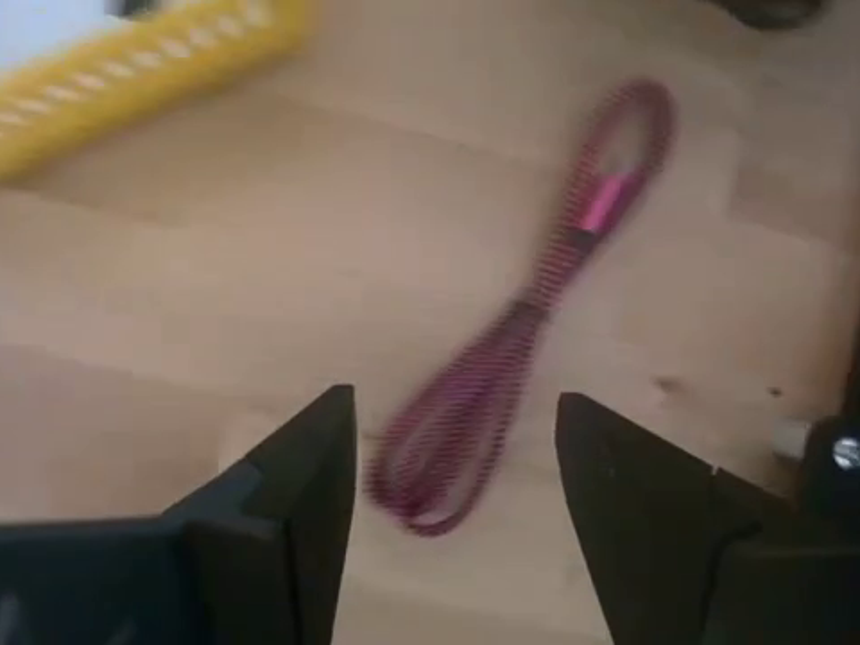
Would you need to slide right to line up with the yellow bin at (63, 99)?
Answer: nope
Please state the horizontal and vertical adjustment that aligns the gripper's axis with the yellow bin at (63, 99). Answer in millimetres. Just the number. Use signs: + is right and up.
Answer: -99, 57
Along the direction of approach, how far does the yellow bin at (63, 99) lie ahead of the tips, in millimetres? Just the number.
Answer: 60
